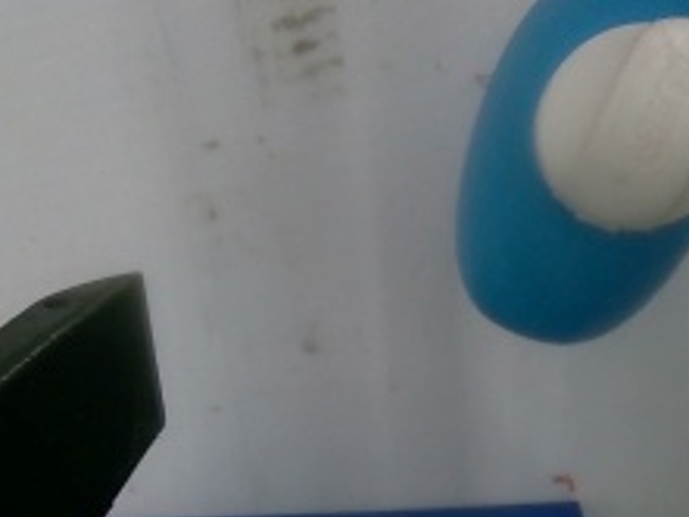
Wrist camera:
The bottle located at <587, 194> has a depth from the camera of 10.8 cm.
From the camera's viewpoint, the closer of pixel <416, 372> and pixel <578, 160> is pixel <578, 160>.
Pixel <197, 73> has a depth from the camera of 31.2 cm.
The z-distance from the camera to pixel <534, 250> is 13.1 cm.
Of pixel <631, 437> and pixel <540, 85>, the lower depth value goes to pixel <540, 85>.
